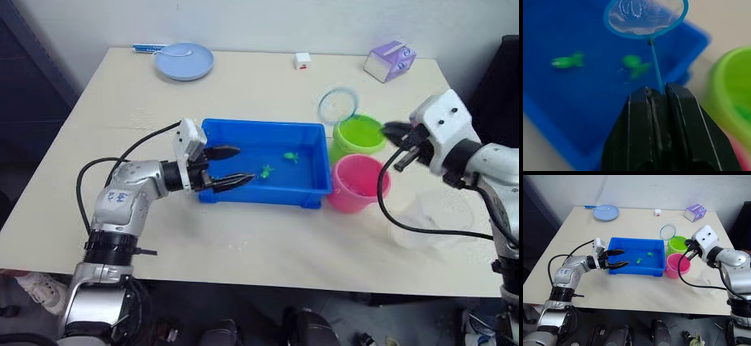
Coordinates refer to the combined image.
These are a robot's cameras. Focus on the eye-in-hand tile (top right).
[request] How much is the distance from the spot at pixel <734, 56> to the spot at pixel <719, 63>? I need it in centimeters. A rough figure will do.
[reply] 2 cm
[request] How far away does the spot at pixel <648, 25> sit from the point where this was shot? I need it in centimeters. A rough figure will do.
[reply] 19 cm
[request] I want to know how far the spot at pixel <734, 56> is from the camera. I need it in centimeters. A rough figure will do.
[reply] 21 cm
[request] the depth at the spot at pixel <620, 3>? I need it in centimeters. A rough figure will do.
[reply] 20 cm
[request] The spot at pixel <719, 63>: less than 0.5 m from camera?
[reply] Yes
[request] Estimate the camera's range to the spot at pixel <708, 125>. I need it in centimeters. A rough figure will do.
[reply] 6 cm
